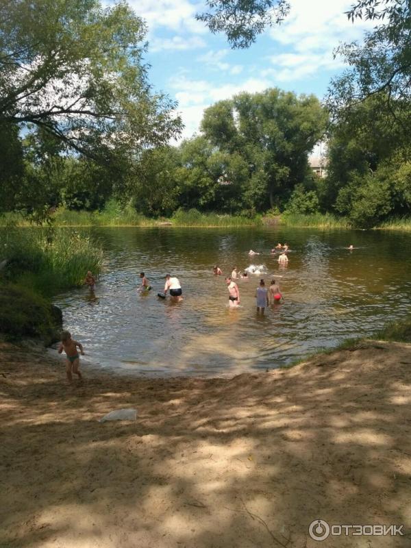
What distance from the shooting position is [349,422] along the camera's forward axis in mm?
5059

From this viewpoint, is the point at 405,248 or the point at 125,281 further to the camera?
the point at 405,248

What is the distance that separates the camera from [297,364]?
9.39 meters

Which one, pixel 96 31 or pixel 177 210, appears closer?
pixel 96 31

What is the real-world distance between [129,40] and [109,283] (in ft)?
43.2

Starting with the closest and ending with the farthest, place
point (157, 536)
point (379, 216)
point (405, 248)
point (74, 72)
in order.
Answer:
point (157, 536) → point (74, 72) → point (405, 248) → point (379, 216)

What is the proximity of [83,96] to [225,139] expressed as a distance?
216 feet

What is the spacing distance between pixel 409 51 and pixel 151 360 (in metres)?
10.3

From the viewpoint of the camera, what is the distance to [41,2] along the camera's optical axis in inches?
478

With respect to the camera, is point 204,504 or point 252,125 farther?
point 252,125

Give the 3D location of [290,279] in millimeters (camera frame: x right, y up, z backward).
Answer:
(5249, -316, -26641)

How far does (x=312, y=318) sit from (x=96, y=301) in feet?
33.0

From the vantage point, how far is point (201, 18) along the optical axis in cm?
1105

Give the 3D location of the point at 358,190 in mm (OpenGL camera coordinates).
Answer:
(23298, 12666, -65875)

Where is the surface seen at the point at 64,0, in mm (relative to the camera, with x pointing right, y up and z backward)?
(-4570, 8841, -13984)

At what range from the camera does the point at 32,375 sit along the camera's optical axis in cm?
959

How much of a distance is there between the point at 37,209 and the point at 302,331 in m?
9.77

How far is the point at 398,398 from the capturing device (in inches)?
224

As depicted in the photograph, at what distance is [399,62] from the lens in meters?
10.9

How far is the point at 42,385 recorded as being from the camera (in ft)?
29.6

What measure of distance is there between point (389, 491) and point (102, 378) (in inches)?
309

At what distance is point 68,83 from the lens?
13.3 m

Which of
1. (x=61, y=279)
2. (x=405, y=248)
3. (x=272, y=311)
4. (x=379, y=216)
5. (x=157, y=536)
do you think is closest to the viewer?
(x=157, y=536)
